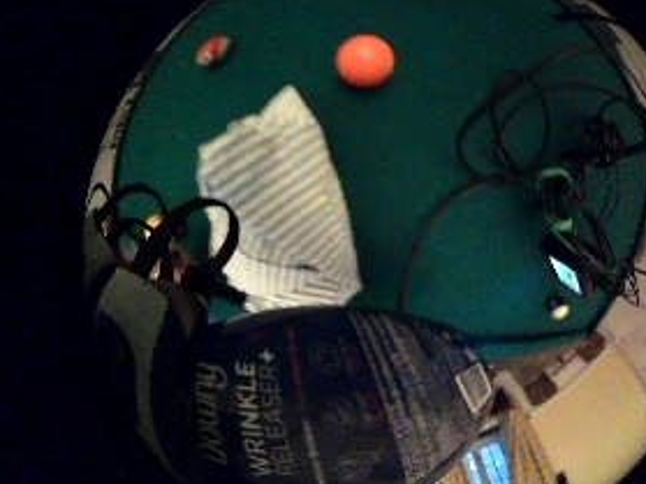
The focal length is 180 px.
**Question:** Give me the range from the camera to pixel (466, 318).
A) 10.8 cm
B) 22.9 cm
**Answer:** B) 22.9 cm

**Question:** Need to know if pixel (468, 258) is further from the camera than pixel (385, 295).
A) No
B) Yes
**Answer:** A) No

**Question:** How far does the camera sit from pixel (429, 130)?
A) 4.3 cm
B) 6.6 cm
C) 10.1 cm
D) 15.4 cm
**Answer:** D) 15.4 cm

